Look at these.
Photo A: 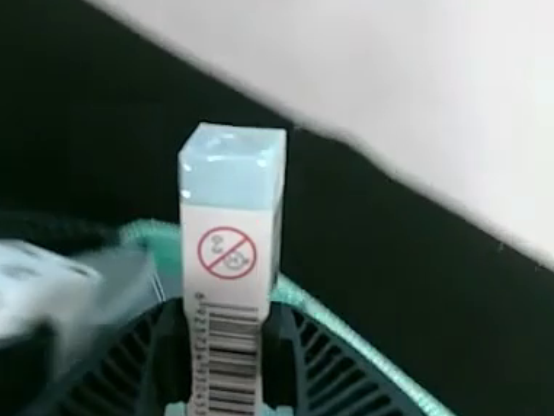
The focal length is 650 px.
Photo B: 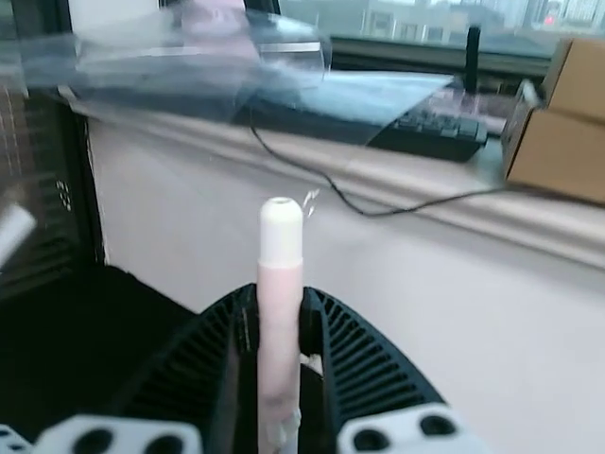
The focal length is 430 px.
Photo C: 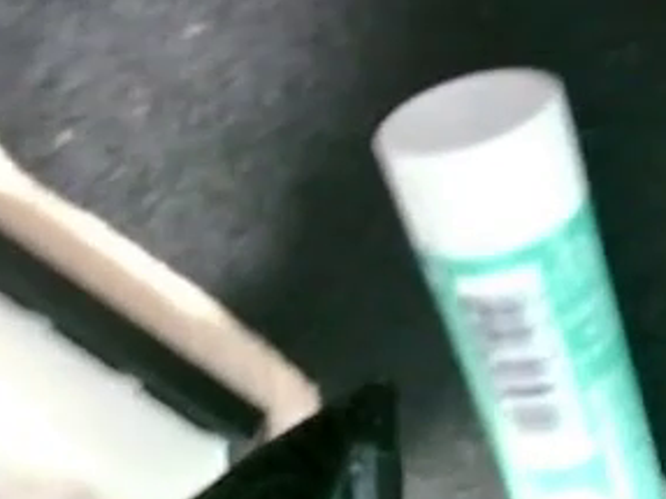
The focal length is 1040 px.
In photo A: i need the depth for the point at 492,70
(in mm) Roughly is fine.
372 mm

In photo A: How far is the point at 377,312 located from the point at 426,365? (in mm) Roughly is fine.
45 mm

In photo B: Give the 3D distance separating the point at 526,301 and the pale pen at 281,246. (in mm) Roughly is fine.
266 mm

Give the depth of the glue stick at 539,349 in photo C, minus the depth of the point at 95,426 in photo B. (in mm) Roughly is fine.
43 mm

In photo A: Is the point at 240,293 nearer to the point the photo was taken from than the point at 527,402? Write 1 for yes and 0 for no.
1

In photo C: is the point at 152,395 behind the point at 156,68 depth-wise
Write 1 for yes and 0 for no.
1

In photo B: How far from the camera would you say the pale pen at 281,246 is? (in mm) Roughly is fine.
123 mm

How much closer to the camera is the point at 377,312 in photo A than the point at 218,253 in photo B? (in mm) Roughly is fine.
107 mm

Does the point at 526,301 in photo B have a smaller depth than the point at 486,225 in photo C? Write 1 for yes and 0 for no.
0

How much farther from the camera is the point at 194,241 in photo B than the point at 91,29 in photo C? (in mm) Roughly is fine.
412 mm

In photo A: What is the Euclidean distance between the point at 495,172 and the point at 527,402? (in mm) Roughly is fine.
141 mm

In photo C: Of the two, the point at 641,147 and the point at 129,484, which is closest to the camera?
the point at 641,147

